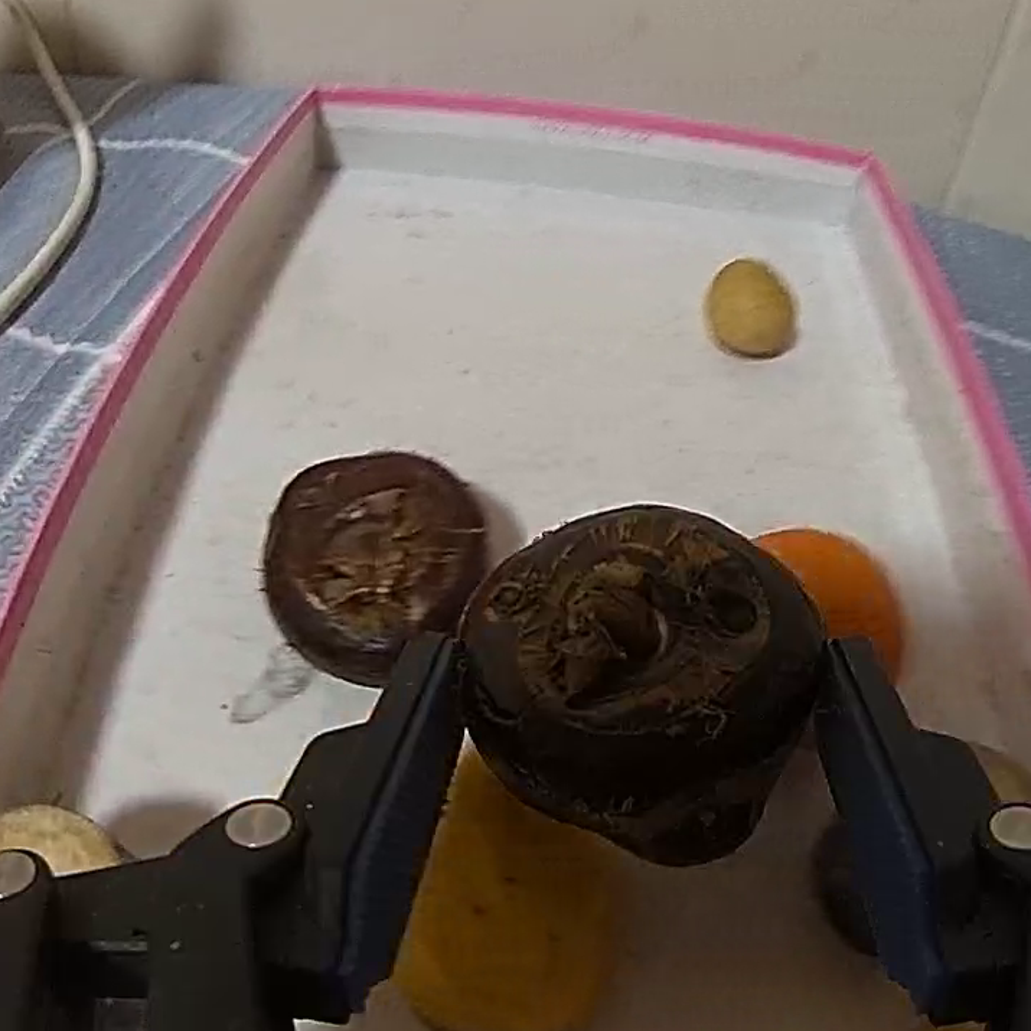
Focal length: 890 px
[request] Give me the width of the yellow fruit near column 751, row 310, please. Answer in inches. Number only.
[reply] 0.9
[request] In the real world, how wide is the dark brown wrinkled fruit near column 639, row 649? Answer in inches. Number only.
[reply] 1.7
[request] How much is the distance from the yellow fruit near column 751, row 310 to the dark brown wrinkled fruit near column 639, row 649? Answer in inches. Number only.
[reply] 5.4
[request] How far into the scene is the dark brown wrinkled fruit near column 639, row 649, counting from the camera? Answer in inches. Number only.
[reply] 3.9
